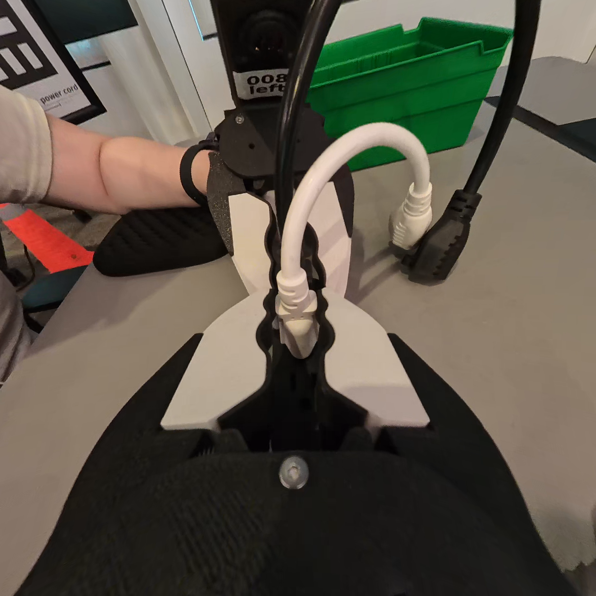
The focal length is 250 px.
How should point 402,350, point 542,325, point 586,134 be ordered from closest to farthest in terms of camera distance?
point 402,350 < point 542,325 < point 586,134

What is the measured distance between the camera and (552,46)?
6.743ft

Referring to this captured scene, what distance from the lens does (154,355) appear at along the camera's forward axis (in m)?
0.209

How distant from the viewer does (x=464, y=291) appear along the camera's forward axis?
7.60 inches

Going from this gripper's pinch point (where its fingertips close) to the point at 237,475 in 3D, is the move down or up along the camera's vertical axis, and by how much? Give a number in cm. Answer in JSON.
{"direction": "down", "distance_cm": 4.2}

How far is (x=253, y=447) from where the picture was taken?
15.2cm

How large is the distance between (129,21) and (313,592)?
1.462 metres

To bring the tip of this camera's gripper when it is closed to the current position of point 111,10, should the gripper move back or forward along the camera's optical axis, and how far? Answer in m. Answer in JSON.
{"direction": "forward", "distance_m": 0.719}

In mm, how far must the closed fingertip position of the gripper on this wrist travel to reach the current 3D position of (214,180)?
93

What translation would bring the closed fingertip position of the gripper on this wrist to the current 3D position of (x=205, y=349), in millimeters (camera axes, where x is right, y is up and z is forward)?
(-31, -24, -60)

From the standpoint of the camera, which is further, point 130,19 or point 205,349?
point 130,19

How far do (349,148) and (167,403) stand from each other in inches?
4.24

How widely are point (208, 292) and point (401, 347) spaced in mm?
200

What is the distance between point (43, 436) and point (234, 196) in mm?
221

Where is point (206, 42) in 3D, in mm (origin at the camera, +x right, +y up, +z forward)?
(-721, 2020, 1978)

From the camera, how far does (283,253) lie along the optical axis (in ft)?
0.357

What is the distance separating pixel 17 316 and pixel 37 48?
2.171 feet

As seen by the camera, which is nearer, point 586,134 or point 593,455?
point 593,455

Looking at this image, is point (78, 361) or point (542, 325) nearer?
point (542, 325)

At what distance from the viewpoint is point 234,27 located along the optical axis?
10.5 centimetres

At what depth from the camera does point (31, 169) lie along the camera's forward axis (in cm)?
28.1

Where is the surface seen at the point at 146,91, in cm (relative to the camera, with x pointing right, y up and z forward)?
(-118.6, 161.6, 195.9)

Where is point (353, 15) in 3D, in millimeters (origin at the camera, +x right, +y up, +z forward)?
(424, 2149, 1902)

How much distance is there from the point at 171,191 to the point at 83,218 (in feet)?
7.863

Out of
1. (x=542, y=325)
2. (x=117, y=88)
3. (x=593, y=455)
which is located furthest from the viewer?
(x=117, y=88)

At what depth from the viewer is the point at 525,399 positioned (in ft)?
0.469

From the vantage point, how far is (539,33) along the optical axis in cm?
199.4
